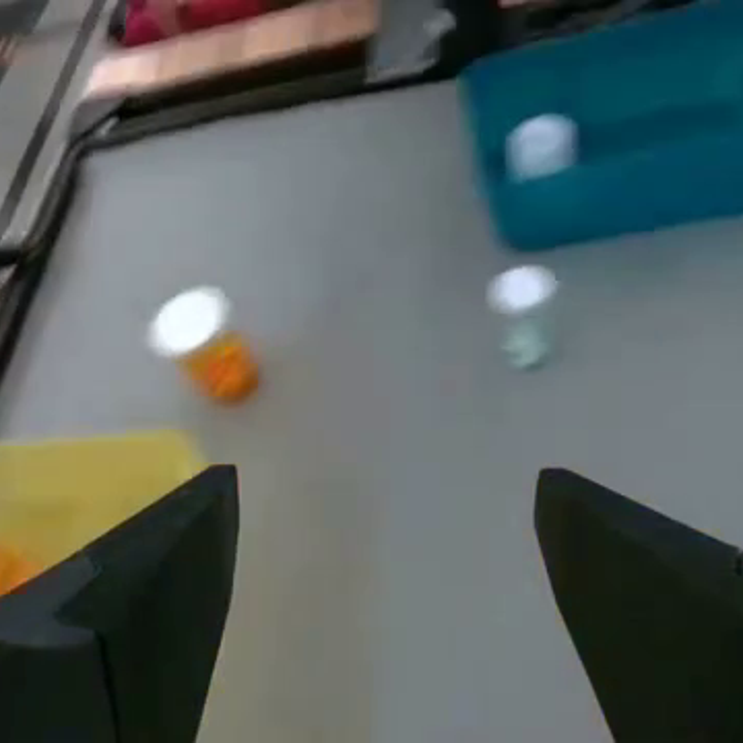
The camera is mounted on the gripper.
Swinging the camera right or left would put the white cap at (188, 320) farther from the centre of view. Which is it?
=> Right
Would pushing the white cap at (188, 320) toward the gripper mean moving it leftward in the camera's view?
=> No
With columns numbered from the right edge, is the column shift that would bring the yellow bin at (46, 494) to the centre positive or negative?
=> Negative
